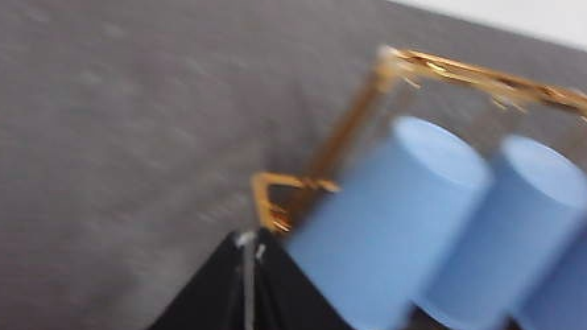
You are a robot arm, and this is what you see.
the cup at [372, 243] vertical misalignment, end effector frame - Down: 11 cm
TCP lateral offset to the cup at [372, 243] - Right: 7 cm
